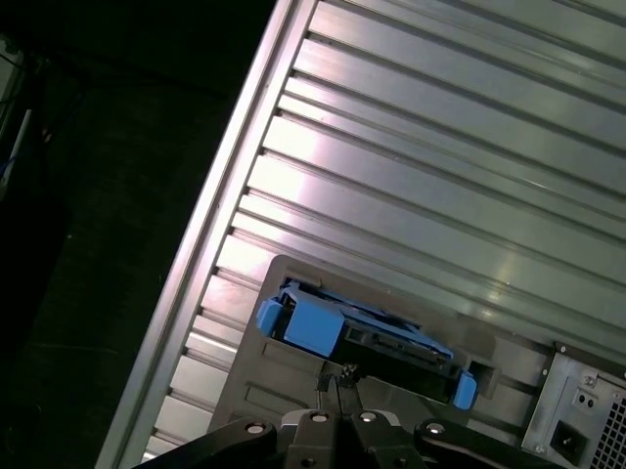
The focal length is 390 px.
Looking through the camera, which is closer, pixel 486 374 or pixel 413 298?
pixel 486 374

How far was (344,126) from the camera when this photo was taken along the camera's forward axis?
0.36 m

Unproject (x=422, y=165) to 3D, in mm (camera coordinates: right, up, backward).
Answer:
(101, 68, -358)

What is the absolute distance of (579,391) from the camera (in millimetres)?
321

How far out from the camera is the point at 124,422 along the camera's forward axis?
352 millimetres

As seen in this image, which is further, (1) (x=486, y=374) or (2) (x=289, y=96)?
(2) (x=289, y=96)

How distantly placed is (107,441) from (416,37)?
472mm

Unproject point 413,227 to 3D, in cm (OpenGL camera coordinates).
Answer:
(9.2, 1.1, -35.7)

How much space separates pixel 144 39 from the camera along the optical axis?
118.7 centimetres

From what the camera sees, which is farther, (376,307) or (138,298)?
(138,298)

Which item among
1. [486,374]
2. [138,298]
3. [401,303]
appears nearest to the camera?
[486,374]

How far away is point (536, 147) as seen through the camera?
35.7 centimetres

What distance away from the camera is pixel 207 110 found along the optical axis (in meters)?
1.17

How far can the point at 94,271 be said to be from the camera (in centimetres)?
116.5

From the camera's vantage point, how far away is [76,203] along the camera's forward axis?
1171 mm

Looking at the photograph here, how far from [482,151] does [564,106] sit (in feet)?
0.29

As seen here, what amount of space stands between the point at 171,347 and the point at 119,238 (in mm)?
937

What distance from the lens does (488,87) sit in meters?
0.36

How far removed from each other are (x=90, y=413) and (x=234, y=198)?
1150 mm

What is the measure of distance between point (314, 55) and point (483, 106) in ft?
0.54

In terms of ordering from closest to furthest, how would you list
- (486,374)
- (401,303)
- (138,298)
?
(486,374)
(401,303)
(138,298)

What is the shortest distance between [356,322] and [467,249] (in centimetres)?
19.6

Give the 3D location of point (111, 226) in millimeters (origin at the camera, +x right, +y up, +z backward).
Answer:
(-614, 38, -1168)
